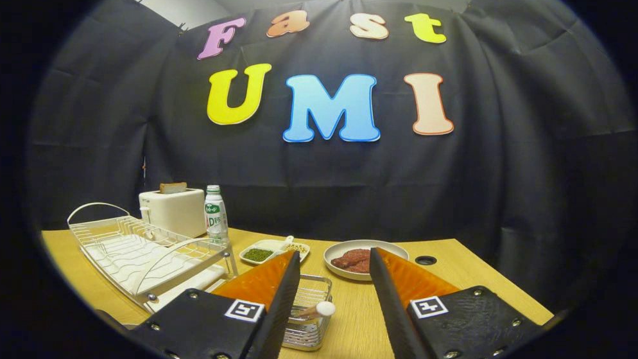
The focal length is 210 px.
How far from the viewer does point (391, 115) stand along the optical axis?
706mm

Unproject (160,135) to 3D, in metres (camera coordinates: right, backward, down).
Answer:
(-0.812, -0.818, -0.235)

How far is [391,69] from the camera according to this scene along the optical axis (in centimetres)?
69.9

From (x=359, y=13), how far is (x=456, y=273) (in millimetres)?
1235

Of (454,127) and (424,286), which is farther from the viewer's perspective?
(454,127)

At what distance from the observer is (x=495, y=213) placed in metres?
0.584

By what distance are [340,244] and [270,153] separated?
45.1 centimetres

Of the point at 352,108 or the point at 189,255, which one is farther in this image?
the point at 352,108

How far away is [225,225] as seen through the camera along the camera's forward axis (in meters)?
0.526

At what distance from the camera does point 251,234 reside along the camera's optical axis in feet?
2.204

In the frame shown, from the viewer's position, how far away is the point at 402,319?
62mm

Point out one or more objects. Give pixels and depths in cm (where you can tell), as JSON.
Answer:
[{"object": "white toaster", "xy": [172, 210], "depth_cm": 45.9}, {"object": "round plate", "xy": [394, 248]}, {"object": "bottle", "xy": [215, 216], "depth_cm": 50.0}, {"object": "small white tray", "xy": [272, 249], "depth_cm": 52.1}, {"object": "white wire dish rack", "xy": [137, 254]}, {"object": "small wire basket", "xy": [309, 328]}]

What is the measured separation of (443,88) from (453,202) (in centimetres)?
52.4

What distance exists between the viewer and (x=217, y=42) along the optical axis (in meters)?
0.797

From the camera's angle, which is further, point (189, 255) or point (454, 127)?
point (454, 127)

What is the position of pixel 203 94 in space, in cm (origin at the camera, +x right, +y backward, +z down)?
(-55.0, -79.7, -43.8)

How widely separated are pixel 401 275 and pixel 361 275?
0.304 metres

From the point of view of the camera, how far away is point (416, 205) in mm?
701
